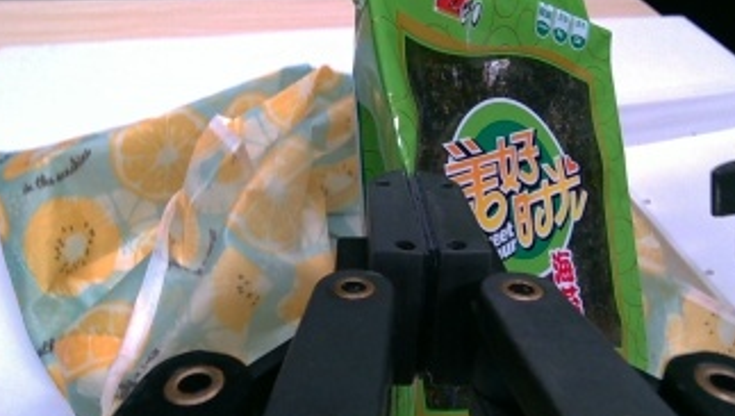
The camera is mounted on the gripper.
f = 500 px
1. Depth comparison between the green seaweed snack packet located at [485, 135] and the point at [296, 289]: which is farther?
The point at [296, 289].
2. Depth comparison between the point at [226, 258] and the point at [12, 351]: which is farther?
The point at [12, 351].
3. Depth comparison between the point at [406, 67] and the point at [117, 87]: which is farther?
The point at [117, 87].
